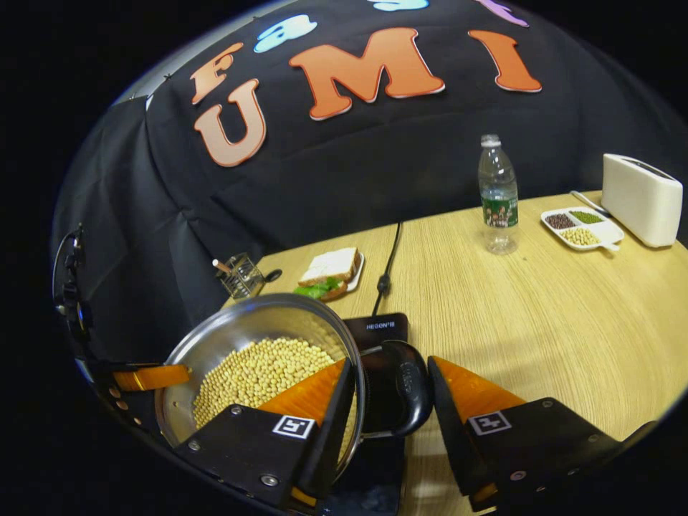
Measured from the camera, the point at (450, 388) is 89 mm away.
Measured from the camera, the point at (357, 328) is 256 mm away.
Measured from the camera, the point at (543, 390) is 124 mm away.
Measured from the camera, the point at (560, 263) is 248 mm away.
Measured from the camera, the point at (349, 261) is 434 mm away.
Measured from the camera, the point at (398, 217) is 642 mm away.
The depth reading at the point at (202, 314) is 747 mm.
